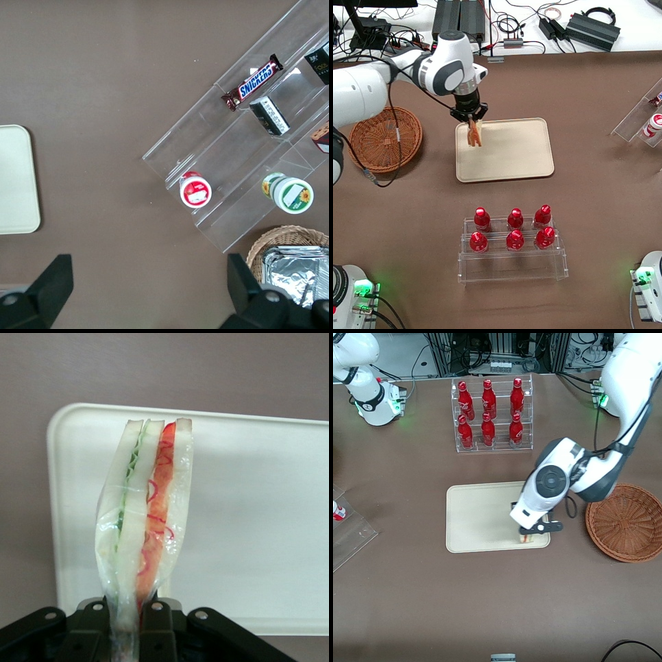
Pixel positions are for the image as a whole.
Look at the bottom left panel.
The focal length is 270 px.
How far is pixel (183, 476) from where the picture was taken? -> 5.2in
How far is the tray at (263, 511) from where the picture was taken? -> 11.7in
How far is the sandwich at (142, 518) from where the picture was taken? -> 4.8in
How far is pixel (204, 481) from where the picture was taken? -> 11.0in
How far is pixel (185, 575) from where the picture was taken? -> 12.4in
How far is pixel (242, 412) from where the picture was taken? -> 10.3in
